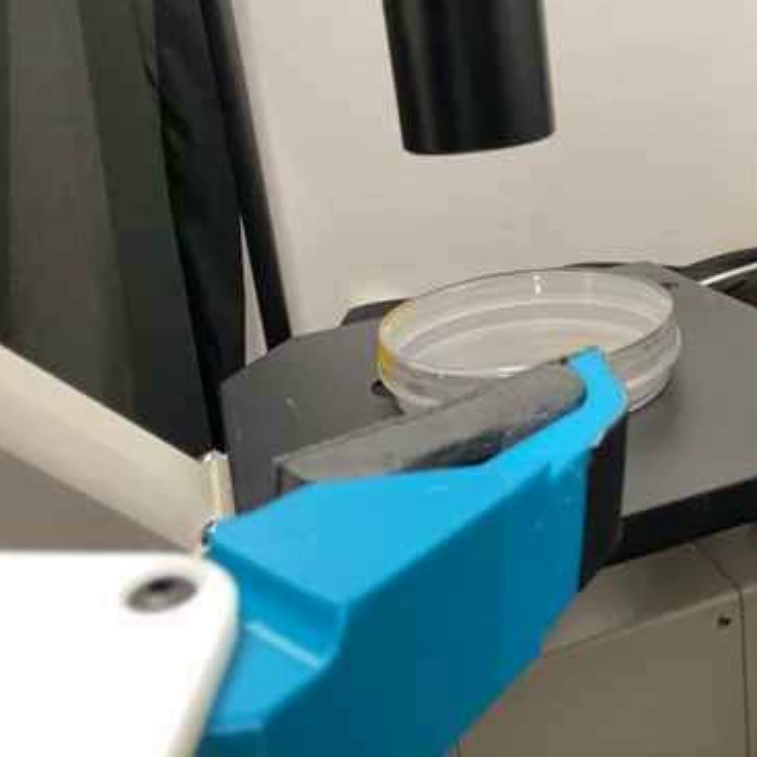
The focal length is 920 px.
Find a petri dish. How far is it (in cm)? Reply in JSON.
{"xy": [470, 334], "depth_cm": 27.2}
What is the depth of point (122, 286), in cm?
93.7
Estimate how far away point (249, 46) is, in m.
1.06
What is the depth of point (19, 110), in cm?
82.8
